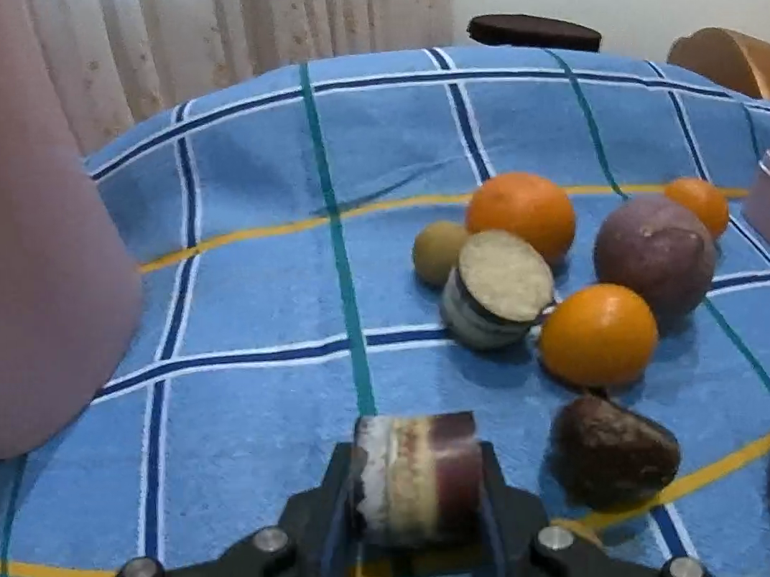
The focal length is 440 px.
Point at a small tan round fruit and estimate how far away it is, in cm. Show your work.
Pixel: (438, 245)
Edge pixels: (421, 280), (449, 221)
Size in the image = √((449 − 421)² + (280 − 221)²) = 65 px
True size ≈ 2.6 cm
Depth = focal length × true size / size in the image = 440 × 2.6 / 65 = 17.6 cm
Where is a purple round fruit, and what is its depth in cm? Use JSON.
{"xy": [653, 248], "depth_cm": 13.2}
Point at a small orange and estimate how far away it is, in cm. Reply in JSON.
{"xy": [597, 339], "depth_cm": 13.0}
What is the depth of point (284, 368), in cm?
15.2
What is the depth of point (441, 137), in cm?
21.4
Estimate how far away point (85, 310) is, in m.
0.141
